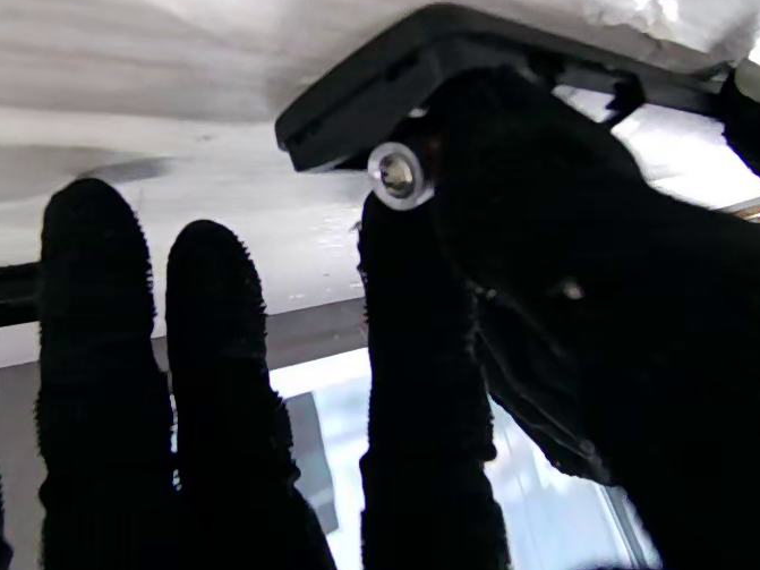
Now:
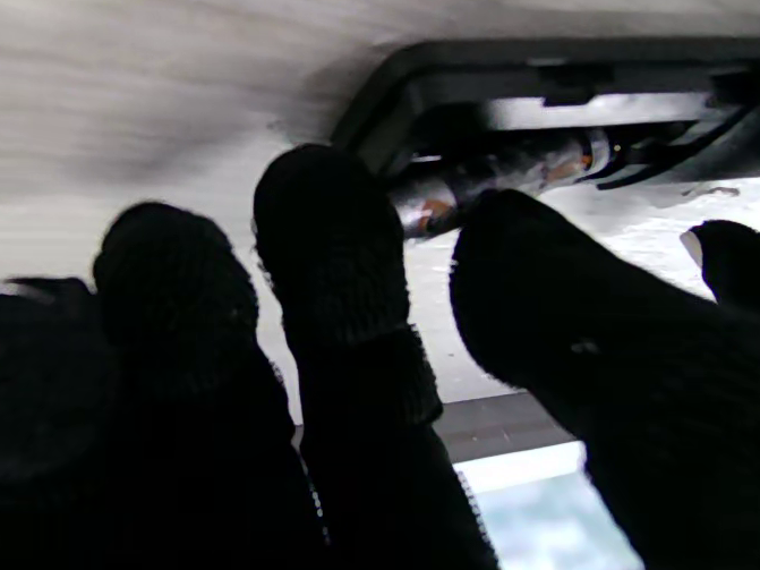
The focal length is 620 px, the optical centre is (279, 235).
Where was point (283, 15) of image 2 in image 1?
[227, 66]
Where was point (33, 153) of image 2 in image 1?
out of view
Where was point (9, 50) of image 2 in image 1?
out of view
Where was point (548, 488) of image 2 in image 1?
hidden
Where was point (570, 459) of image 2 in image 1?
hidden
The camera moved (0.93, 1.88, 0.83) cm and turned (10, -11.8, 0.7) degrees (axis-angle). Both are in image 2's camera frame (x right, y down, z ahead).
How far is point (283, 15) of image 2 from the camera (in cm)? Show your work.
Same point in image 1: (227, 66)
Lens distortion: small
With the camera's turn undone = (227, 66) rotated by (-10, 11.8, -0.7) degrees = (354, 178)
Parallax in y = 178 - 15 = 163 px
Pixels from centre = 178 - 235 = -57 px
Depth = (focal length * move down - pixels from centre * move ahead) / parallax = (620 * 1.88 - (-57) * 0.83) / 163 = (1165.6 - (-47.31)) / 163 = 1212.91 / 163 = 7.4 cm
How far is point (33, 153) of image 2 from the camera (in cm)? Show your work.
Same point in image 1: out of view, so can't triangulate
Estimated depth: about 8.9 cm
